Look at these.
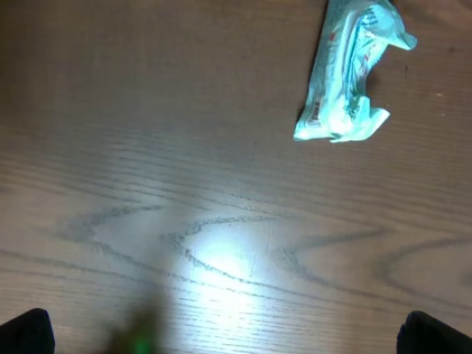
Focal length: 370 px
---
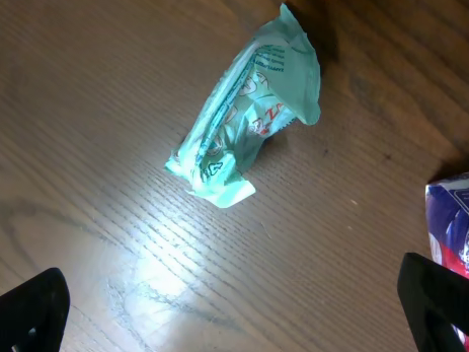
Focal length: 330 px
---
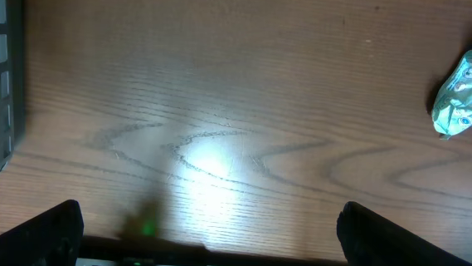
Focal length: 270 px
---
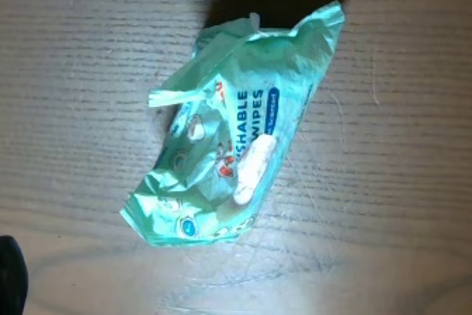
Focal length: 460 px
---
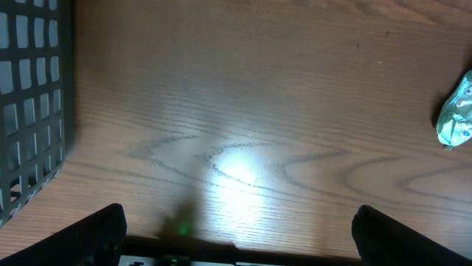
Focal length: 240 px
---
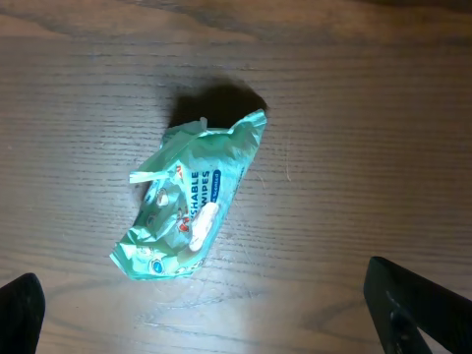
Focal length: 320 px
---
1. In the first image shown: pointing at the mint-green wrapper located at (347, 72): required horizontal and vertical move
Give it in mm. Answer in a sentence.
For the TCP to aim directly at the mint-green wrapper located at (347, 72), the required in-plane correction is 88 mm right and 42 mm up.
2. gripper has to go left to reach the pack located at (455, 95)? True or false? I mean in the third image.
False.
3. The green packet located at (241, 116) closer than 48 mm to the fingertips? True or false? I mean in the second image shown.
False.
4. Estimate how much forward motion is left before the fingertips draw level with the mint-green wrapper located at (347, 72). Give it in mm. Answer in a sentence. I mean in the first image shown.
The remaining forward travel before the fingers are even with the mint-green wrapper located at (347, 72) is 202 mm.
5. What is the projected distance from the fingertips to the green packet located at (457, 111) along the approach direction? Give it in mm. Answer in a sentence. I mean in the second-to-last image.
Moving straight along its axis, the tool tip reaches the level of the green packet located at (457, 111) after 221 mm.
